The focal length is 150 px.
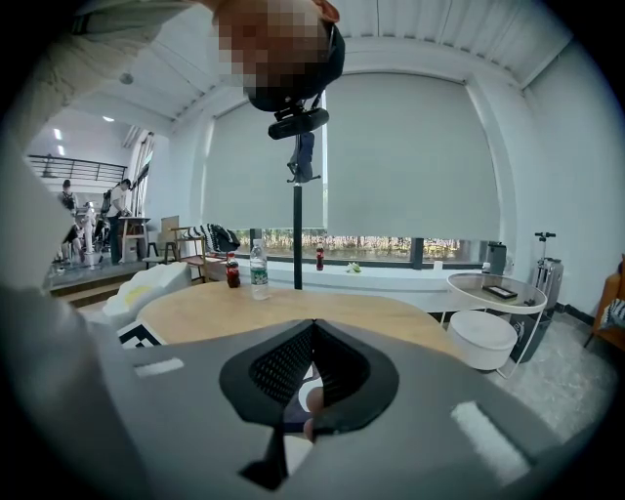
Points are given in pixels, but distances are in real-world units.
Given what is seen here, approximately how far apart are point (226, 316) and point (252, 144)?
179.8 cm

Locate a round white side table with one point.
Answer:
(492,292)

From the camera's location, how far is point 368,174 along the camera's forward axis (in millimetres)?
1139

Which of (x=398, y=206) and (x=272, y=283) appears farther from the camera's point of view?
(x=272, y=283)

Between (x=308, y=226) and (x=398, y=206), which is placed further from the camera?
(x=308, y=226)

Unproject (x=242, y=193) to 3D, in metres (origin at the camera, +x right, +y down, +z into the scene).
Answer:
(-0.808, -0.582, 1.507)

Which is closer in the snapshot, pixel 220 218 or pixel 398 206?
pixel 398 206

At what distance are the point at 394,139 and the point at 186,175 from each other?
8.394 feet

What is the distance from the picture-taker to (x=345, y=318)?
1.319 feet

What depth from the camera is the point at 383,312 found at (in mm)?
427

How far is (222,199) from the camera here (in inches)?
63.25

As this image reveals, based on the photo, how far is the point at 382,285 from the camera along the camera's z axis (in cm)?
100.4

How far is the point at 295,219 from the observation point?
823 mm

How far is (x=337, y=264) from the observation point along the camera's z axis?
136.2 centimetres

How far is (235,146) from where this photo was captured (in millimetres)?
1500

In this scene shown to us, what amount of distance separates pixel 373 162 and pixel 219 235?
1458 mm

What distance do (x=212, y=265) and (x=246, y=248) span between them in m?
0.582

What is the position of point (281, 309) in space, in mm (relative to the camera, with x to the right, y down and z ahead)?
(-109, 211, 461)
